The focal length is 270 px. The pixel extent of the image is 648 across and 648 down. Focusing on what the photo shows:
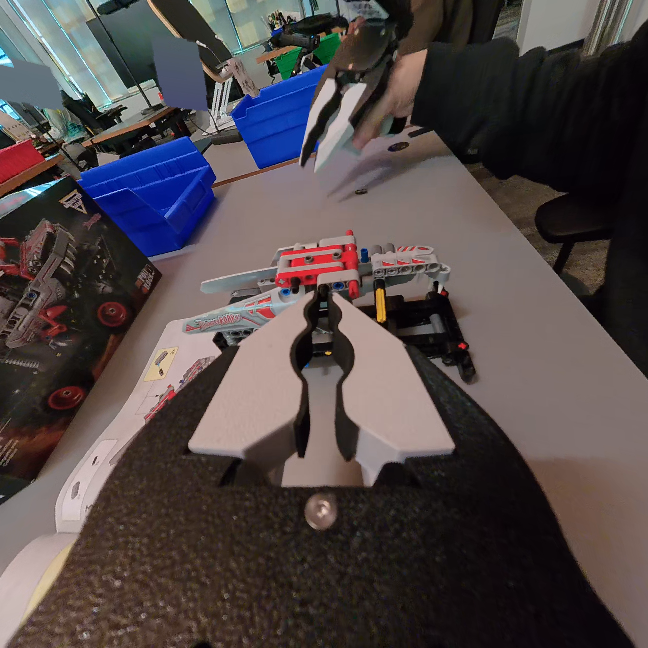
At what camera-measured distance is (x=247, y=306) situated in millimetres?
168

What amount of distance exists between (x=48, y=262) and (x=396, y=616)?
1.174 feet

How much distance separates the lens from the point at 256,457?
64 mm

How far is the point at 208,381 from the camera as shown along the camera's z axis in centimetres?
8.2

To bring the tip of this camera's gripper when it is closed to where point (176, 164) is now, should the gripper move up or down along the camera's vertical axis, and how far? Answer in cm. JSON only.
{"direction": "up", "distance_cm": 28.6}

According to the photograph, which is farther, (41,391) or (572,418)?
(41,391)

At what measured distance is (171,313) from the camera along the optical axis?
12.74 inches

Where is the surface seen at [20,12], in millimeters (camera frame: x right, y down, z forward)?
(-5462, -5595, 4891)

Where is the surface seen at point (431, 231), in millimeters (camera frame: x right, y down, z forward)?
(115, -100, 292)

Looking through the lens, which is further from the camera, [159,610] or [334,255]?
[334,255]

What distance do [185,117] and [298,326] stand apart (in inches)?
168.49

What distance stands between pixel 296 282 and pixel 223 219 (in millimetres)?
380

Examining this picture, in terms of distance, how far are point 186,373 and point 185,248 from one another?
25.9 cm

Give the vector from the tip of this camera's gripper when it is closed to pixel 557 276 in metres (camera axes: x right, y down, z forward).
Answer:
(0.183, -0.023, 0.060)

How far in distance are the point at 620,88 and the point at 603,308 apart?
0.683 ft

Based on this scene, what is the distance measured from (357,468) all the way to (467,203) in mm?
298

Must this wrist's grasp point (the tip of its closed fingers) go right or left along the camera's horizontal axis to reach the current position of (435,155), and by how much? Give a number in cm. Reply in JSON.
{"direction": "right", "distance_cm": 16.5}

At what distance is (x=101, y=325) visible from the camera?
0.961ft

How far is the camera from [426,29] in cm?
71.1

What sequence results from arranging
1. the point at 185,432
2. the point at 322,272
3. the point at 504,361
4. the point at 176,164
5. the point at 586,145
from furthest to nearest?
1. the point at 176,164
2. the point at 586,145
3. the point at 504,361
4. the point at 322,272
5. the point at 185,432

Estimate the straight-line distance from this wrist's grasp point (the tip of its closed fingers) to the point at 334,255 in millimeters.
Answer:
26

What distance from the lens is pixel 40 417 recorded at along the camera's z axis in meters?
0.231

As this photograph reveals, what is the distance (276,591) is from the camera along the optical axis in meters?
0.041

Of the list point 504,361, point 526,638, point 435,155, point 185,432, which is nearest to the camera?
point 526,638

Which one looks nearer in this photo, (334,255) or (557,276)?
(334,255)

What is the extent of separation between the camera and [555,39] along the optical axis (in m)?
2.582

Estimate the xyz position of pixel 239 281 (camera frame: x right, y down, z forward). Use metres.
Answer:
(-0.058, -0.029, 0.187)
